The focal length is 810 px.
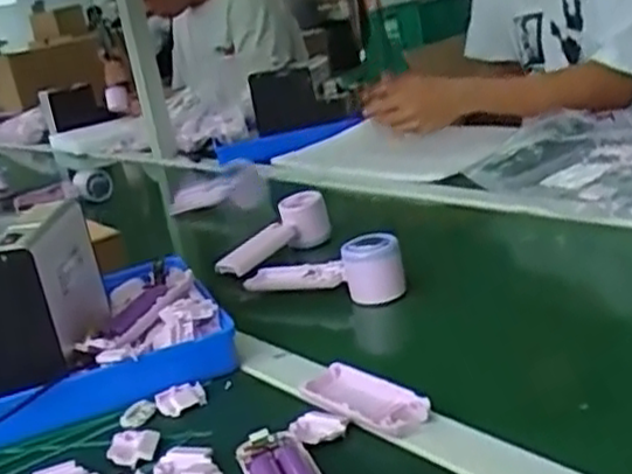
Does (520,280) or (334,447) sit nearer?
(334,447)

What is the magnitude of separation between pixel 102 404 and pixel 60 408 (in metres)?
0.03

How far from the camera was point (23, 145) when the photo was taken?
2005 millimetres

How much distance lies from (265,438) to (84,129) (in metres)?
1.54

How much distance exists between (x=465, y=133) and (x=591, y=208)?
1.350 feet

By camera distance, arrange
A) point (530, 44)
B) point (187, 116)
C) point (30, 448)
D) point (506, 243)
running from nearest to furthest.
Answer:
point (30, 448), point (506, 243), point (530, 44), point (187, 116)

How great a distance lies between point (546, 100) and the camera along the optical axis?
1231mm

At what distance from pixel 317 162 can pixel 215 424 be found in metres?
0.81

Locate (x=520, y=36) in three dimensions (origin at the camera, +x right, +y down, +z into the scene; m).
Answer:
(0.342, -0.335, 1.381)

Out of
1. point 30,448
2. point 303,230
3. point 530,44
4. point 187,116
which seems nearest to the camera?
point 30,448

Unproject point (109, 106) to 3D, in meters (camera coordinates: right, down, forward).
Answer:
(-0.517, -0.326, 2.012)

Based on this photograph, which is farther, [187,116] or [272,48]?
[272,48]

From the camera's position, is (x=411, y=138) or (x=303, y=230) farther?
(x=411, y=138)

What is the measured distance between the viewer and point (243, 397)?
65.5 cm

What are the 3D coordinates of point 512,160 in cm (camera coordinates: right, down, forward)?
(24.4, -9.5, 102.5)

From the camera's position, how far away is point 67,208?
69.0 centimetres

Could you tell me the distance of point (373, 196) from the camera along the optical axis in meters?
1.18

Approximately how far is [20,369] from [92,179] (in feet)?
2.24

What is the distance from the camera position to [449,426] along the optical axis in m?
0.55

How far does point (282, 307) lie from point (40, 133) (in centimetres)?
135.3

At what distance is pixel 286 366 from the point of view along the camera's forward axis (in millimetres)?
685

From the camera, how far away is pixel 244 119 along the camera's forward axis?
5.003 ft

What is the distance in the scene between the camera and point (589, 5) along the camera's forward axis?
4.048 ft
